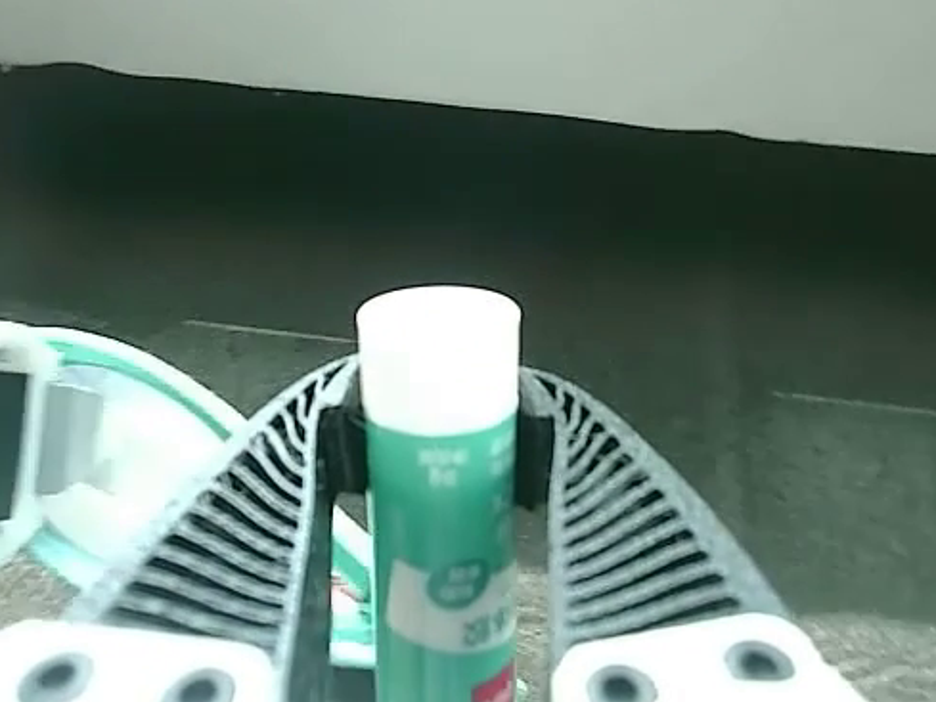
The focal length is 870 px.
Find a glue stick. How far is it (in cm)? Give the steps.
Pixel: (443, 528)
Edge pixels: (368, 502), (513, 502)
Apparent size = 513 - 368 = 145 px
Physical size: about 2.0 cm
Distance from the camera = focal length * physical size / apparent size = 870 * 2.0 / 145 = 12.0 cm
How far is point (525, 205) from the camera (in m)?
0.497
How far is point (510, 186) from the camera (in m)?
0.505
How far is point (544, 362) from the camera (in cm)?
43.9
